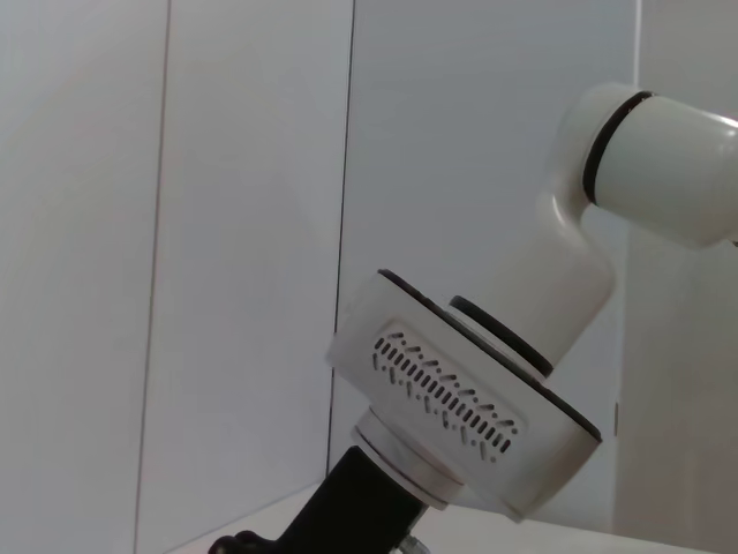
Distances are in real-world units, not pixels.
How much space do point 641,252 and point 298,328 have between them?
47.7cm

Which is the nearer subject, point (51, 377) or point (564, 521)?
point (51, 377)

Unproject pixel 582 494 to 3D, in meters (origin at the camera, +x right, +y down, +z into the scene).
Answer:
(0.292, 0.283, 0.933)

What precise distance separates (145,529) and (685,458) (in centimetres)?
69.4

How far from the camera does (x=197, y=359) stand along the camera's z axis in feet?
2.49

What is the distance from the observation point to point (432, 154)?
3.344 feet

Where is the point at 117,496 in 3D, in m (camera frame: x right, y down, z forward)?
(-0.226, 0.201, 0.657)

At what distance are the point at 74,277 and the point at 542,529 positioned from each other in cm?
65.5

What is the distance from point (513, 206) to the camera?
977mm

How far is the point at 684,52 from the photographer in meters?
0.96

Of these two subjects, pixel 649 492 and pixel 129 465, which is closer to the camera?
pixel 129 465

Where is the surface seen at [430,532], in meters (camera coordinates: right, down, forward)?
(0.084, 0.307, 0.860)

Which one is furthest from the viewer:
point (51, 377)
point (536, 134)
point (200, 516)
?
point (536, 134)

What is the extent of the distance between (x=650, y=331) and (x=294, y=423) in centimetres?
49.9

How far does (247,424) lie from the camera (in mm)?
851

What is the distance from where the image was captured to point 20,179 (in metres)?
0.55

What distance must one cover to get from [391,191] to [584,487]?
1.602ft

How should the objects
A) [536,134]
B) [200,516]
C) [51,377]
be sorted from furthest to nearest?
[536,134]
[200,516]
[51,377]

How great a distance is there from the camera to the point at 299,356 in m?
0.96

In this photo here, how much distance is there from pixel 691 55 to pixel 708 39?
0.097 feet

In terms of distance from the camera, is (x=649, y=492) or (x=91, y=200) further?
(x=649, y=492)

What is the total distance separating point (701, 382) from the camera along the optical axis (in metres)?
0.95

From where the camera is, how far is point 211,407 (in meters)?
0.78
